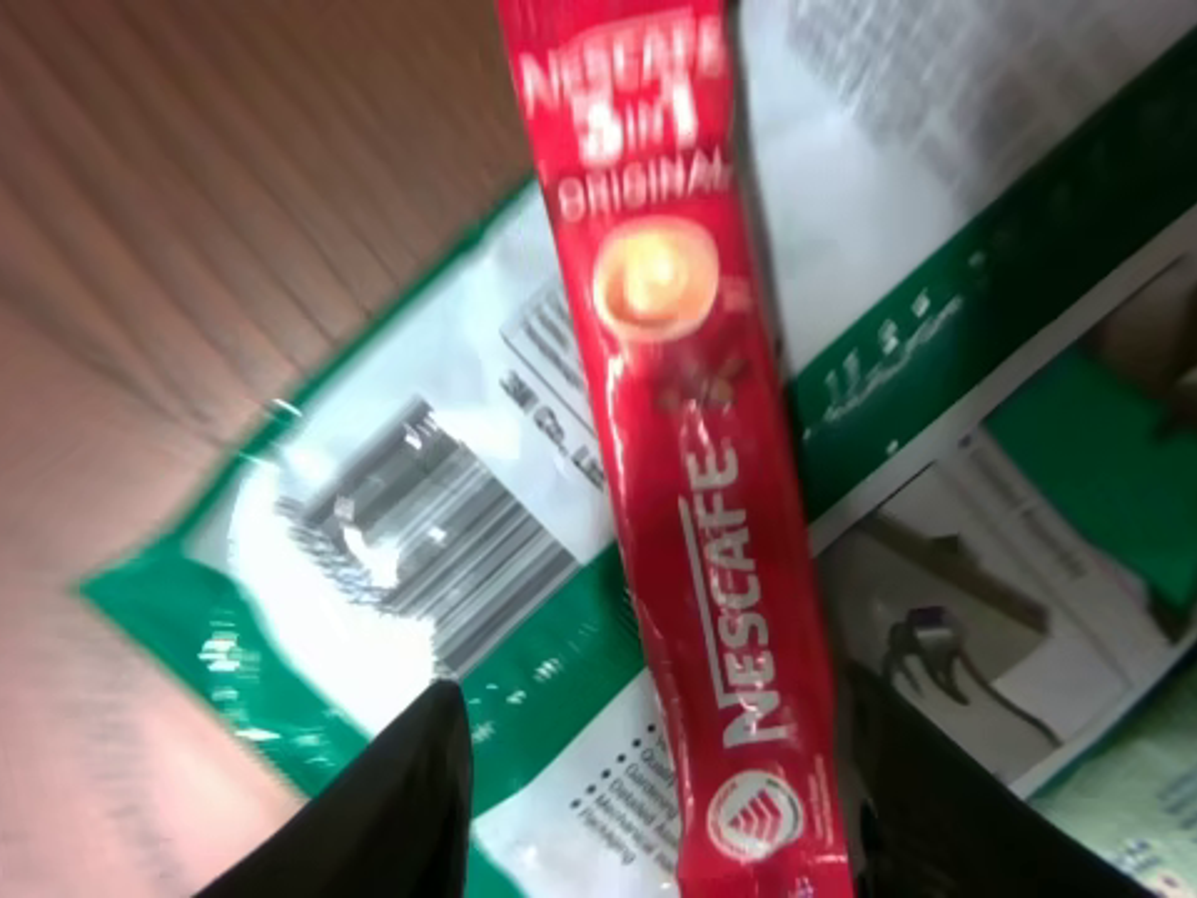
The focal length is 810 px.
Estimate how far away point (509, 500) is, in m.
0.13
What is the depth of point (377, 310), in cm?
13.6
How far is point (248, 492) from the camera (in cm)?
12.8
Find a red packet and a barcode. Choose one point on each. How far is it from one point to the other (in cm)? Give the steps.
Red packet: at (619, 61), depth ≈ 11.4 cm
Barcode: at (420, 535), depth ≈ 12.7 cm
Difference across the image ≈ 7.5 cm
Depth difference = 12.7 - 11.4 = 1.3 cm
Total distance = √(difference across the image² + depth difference²) = √(7.5² + 1.3²) = 7.6 cm
